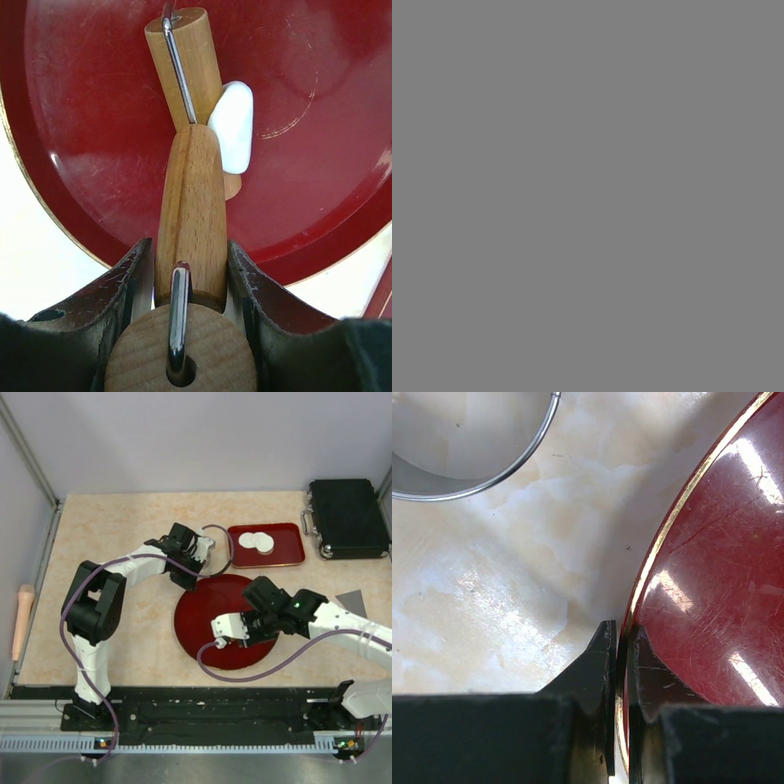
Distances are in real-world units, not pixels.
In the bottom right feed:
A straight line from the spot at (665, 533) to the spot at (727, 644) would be 2 in long.
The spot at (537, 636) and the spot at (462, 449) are 3 in apart.
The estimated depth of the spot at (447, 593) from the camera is 6 in.
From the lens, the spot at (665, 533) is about 5 in away.
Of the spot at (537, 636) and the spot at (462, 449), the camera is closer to the spot at (462, 449).
